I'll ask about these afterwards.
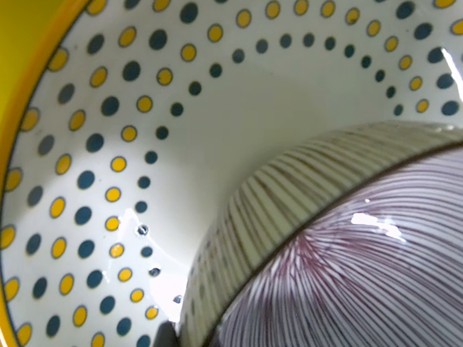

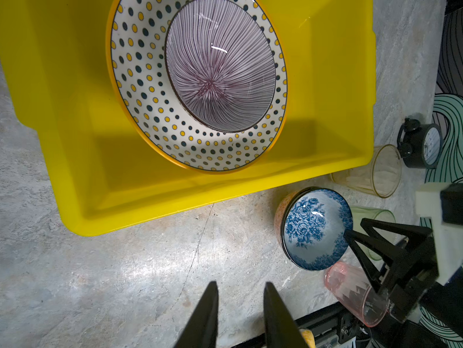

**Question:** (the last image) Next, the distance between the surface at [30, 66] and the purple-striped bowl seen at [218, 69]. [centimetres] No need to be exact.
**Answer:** ~16 centimetres

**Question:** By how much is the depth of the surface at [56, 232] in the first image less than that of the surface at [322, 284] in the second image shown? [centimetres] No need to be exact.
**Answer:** 29 centimetres

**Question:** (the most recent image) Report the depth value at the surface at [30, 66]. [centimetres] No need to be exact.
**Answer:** ~13 centimetres

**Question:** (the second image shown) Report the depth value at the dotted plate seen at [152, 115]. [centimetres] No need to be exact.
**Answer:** ~21 centimetres

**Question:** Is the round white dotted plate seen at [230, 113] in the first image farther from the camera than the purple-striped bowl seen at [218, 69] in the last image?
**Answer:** no

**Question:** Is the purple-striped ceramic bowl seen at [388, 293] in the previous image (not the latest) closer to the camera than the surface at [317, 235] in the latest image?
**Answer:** yes

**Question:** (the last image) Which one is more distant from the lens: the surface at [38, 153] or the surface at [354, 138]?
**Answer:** the surface at [354, 138]

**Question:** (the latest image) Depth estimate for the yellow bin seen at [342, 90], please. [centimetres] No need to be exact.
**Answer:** ~29 centimetres

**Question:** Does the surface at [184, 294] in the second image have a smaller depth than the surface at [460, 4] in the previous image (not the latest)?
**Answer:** no

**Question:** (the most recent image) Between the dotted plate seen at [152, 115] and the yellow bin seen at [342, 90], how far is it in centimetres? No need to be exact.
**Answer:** ~27 centimetres

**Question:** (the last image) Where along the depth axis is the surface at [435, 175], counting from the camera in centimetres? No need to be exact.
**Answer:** ~56 centimetres

